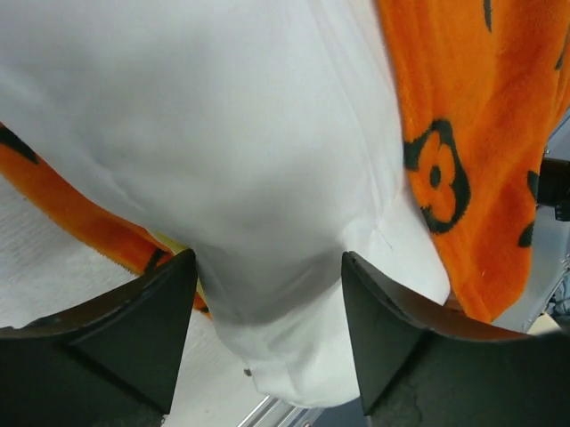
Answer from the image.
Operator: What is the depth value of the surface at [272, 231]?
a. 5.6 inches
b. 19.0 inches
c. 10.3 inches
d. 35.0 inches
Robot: a.
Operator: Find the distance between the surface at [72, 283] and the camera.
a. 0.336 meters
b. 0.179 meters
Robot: b.
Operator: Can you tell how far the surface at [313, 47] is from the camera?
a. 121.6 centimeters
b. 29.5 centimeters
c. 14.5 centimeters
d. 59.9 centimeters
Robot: c.
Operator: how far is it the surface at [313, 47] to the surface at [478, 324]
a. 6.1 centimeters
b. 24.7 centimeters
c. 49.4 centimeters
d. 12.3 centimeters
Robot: d.
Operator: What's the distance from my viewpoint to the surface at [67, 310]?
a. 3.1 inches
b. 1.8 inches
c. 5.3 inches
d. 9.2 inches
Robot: a.
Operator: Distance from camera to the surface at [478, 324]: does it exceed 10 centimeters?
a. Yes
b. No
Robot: b.
